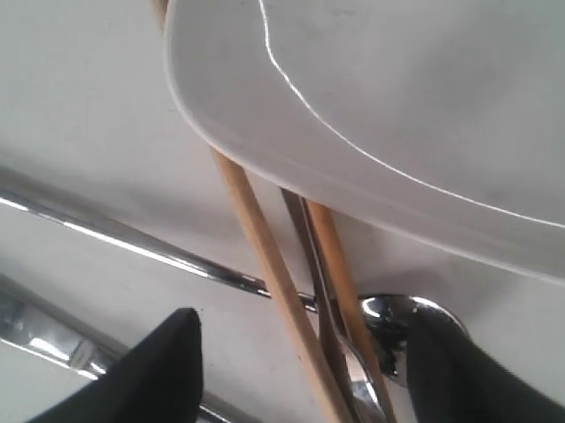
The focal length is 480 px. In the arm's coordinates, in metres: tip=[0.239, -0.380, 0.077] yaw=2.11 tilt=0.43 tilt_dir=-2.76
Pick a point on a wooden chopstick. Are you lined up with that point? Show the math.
Wooden chopstick: pixel (343, 284)
Spot straight below the gripper: (296, 320)
Offset right in the picture ≈ 0.016 m
Offset up in the picture ≈ 0.011 m
Picture right, in the arm's axes = (cos(yaw), sin(yaw)) = (cos(2.11), sin(2.11)) = (-0.513, 0.858)
Picture up, in the arm's axes = (-sin(yaw), cos(yaw)) = (-0.858, -0.513)
Move = offset right × picture right + offset up × picture up = 0.016 × (-0.513, 0.858) + 0.011 × (-0.858, -0.513) = (-0.018, 0.008) m
New position = tip + move = (0.239, -0.380) + (-0.018, 0.008) = (0.221, -0.372) m
Length of the move = √((-0.018)² + 0.008²) = 0.01970 m
Lined up (within 0.02 m)? 0.01970 < 0.02, so yes
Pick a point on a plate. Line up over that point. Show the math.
Plate: pixel (450, 123)
Spot straight below the gripper: (296, 320)
Offset right in the picture ≈ 0.056 m
Offset up in the picture ≈ 0.068 m
Picture right, in the arm's axes = (cos(yaw), sin(yaw)) = (cos(2.11), sin(2.11)) = (-0.513, 0.858)
Picture up, in the arm's axes = (-sin(yaw), cos(yaw)) = (-0.858, -0.513)
Move = offset right × picture right + offset up × picture up = 0.056 × (-0.513, 0.858) + 0.068 × (-0.858, -0.513) = (-0.087, 0.013) m
New position = tip + move = (0.239, -0.380) + (-0.087, 0.013) = (0.152, -0.367) m
Length of the move = √((-0.087)² + 0.013²) = 0.088 m
Already lined up (within 0.02 m)? 0.088 ≥ 0.02, so no
